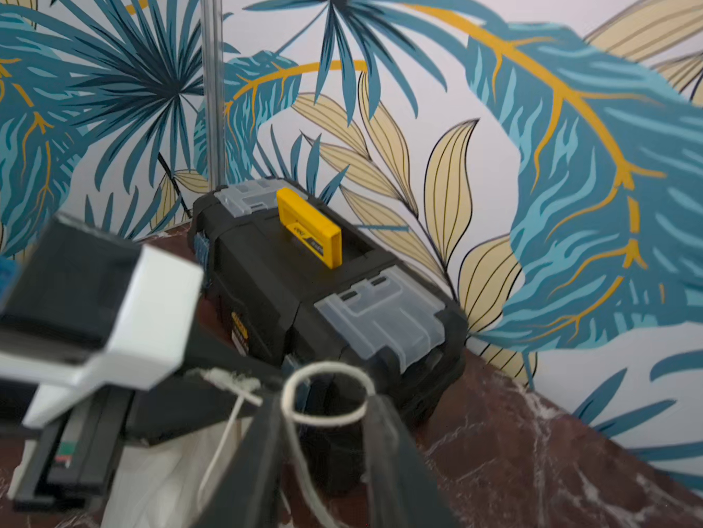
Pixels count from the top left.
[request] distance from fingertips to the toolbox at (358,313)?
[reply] Distance is 28.4 cm.
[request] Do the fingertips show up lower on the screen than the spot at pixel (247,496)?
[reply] No.
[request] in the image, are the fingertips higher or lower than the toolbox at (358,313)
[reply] The fingertips are lower in the image.
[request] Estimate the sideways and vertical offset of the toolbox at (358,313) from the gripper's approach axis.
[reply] Move 3.4 cm to the right and 16.7 cm down.
